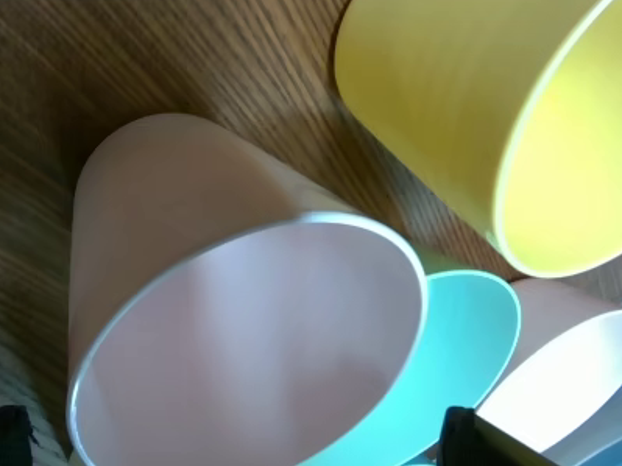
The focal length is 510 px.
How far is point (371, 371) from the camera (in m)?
0.123
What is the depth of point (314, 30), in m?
0.155
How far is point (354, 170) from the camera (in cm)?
19.0
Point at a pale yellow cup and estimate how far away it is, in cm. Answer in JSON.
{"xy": [540, 81], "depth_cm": 8.6}
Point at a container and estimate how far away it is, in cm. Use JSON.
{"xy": [248, 290], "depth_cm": 15.9}
